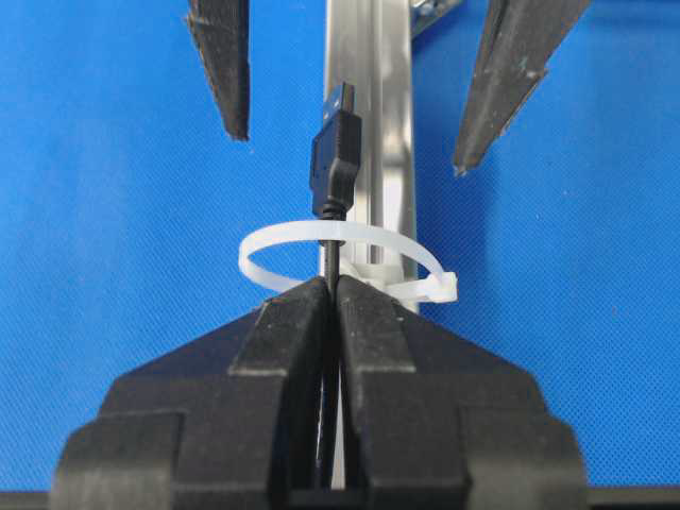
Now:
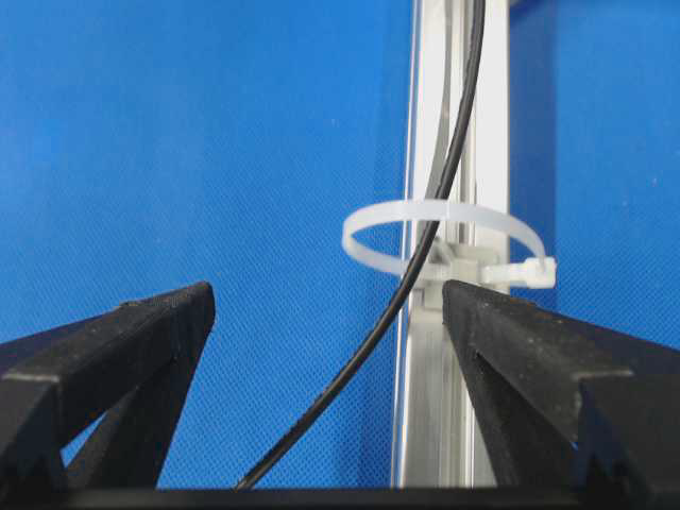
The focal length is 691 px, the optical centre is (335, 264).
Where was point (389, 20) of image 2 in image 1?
[303, 54]
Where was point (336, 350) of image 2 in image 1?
hidden
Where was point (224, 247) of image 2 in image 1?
[147, 283]
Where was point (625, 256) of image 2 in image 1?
[539, 268]
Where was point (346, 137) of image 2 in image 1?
[265, 169]
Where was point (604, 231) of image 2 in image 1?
[517, 244]
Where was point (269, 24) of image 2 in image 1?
[187, 65]
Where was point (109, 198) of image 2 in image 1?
[33, 242]
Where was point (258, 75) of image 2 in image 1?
[177, 114]
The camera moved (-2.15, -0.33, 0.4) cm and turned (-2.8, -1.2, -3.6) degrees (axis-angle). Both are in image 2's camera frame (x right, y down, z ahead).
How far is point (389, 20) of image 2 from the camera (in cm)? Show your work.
Same point in image 1: (303, 54)
Lens distortion: small
Without the rotation = (303, 54) rotated by (2.8, 1.2, 3.6) degrees = (332, 15)
Parallax in x = 332 - 389 = -57 px
Pixels from centre = 332 - 335 = -3 px
Depth = (focal length · move right - pixels from centre · move ahead) / parallax = (691 · (-2.15) - (-3) · 0.4) / (-57) = (-1485.65 - (-1.2)) / (-57) = -1484.45 / (-57) = 26.0 cm
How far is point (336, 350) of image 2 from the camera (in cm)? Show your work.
Same point in image 1: hidden, so can't triangulate
Estimated depth ≈ 21.8 cm
